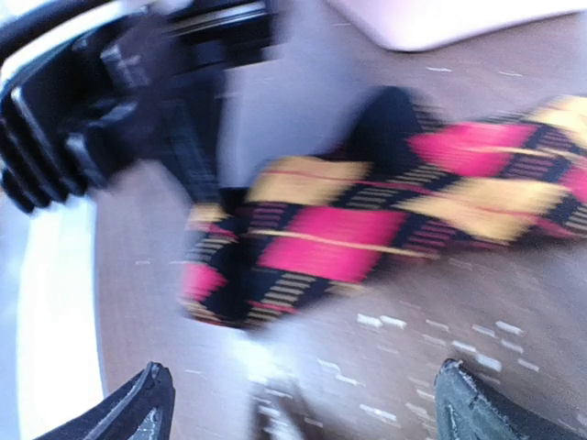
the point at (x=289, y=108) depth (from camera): 21 centimetres
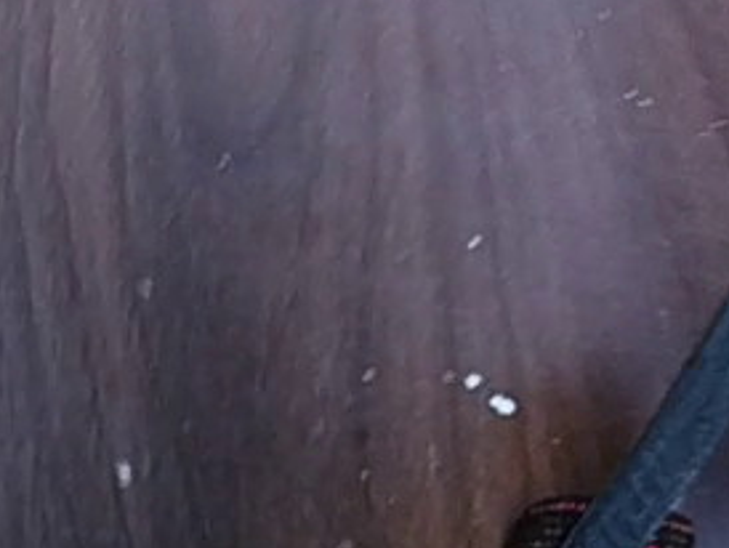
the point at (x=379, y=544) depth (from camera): 13 centimetres
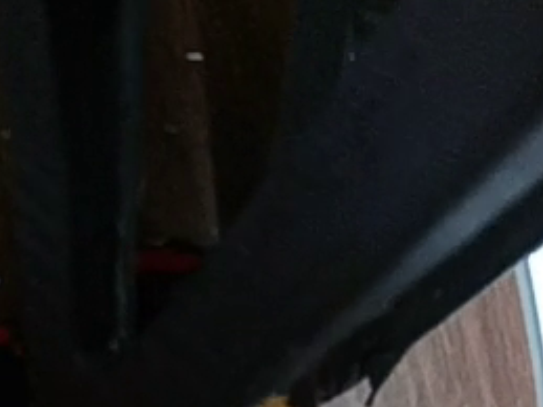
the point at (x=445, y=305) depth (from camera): 10 centimetres
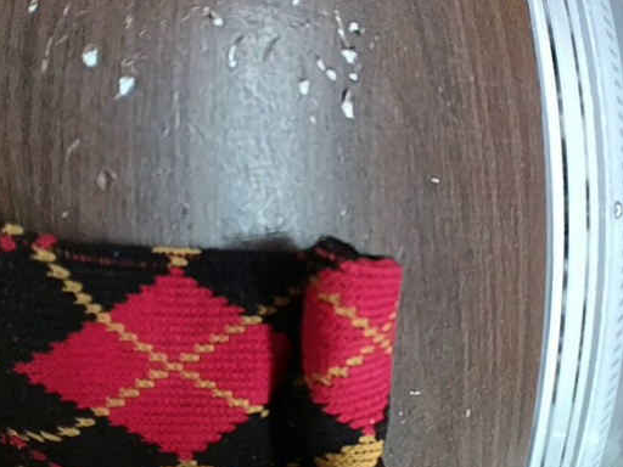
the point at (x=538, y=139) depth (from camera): 15 centimetres
